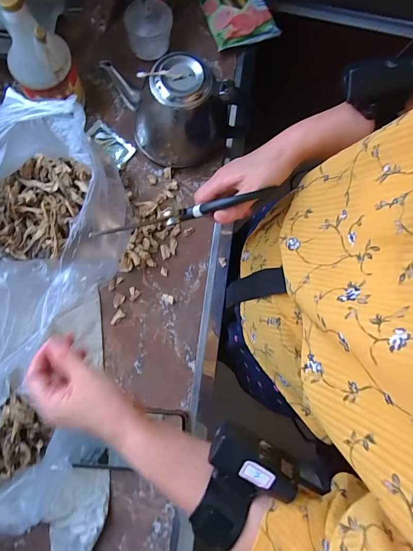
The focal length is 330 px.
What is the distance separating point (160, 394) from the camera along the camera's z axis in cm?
51.4

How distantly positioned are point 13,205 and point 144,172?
213mm

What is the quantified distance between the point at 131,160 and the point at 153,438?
41.1 centimetres

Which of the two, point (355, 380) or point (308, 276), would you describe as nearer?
point (355, 380)

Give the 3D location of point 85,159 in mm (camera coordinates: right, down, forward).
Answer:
(-144, -138, 355)

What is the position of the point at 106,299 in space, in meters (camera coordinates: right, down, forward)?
(-0.163, 0.031, 0.511)

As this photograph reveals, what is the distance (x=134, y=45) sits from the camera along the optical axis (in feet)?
1.689

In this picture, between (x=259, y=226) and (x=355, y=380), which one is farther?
(x=259, y=226)

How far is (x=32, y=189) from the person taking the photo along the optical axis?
464 mm

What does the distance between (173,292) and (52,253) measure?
7.68 inches

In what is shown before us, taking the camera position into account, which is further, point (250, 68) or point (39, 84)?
point (250, 68)

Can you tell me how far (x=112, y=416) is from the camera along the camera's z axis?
0.307 meters

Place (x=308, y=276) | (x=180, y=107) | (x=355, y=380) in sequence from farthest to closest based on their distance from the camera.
(x=180, y=107), (x=308, y=276), (x=355, y=380)

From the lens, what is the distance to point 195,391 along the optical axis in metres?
0.523

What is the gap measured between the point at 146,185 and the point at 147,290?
0.173m

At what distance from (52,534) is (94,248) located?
384mm

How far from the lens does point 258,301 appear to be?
0.412 metres

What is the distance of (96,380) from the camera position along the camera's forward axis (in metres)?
0.316

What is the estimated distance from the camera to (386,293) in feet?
0.813

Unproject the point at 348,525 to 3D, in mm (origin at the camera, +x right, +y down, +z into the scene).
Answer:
(93, 169, 282)

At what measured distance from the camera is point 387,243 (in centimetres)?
25.3

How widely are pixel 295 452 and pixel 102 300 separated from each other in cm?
44.9

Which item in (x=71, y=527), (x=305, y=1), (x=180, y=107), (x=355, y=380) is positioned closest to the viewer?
(x=355, y=380)
